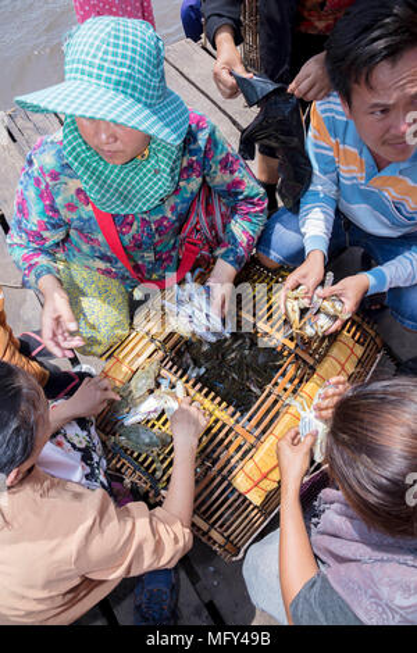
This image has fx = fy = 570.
(1) What's the actual width across the woven bamboo basket @ <227, 424>? Reply in plain English.
Solution: Maybe 1.8 ft.
(2) What's the actual width across the green and white bucket hat @ <123, 100>? Reply in plain English.
Solution: Maybe 1.2 ft.
(3) How far is the black plastic bag @ <277, 135> from the woman wearing bucket hat @ <123, 189>? Reply in plain English.
Solution: I'd say 1.3 ft.
(4) The green and white bucket hat @ <123, 100> and the black plastic bag @ <277, 135>: which of them is farther from the lens? Reply in plain English.
Solution: It's the black plastic bag.
